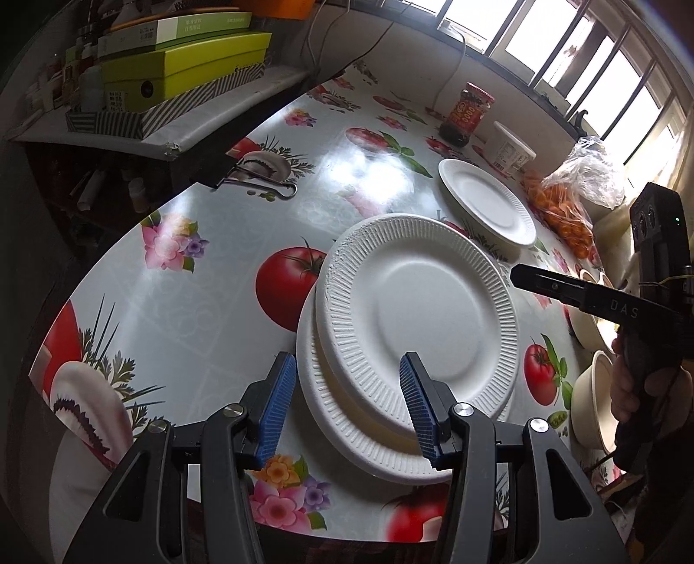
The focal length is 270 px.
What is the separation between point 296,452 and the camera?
0.125 meters

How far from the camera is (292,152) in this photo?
25.7 cm

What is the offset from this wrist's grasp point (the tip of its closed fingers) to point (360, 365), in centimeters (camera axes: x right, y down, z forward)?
(0.9, 0.7, 1.5)

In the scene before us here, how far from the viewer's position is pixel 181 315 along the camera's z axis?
0.139 m

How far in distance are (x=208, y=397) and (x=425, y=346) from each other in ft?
0.470

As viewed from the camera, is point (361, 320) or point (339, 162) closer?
point (361, 320)

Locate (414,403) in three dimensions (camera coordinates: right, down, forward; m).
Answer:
(0.027, 0.045, 0.097)

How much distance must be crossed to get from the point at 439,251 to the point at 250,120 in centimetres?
38.7

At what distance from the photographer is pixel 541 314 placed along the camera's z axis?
0.258 m

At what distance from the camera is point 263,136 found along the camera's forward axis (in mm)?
257

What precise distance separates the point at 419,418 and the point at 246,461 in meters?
0.062

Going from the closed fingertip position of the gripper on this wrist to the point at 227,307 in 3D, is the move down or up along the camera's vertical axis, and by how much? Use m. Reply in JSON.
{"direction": "up", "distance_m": 0.025}

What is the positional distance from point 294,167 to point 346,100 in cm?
27.5

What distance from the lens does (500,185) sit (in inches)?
14.45

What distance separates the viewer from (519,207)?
1.140 ft

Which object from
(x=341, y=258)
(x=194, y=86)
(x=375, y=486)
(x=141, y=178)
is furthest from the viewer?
(x=141, y=178)

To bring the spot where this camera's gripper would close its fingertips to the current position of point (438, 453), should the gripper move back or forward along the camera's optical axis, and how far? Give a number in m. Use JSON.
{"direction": "back", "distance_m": 0.064}

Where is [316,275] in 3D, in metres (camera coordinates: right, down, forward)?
(-0.020, -0.011, 0.189)

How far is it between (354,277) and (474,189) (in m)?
0.285

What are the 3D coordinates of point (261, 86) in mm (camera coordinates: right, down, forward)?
(-152, -370, 360)

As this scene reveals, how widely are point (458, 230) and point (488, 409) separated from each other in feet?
0.646

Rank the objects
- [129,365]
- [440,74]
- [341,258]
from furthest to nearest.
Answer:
[440,74] > [341,258] > [129,365]

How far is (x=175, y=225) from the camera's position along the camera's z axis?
16.3 cm

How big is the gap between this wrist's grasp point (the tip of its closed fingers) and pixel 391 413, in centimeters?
4.4

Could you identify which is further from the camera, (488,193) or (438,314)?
(488,193)

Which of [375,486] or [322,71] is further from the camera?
[322,71]

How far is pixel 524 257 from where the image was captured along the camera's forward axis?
0.307 meters
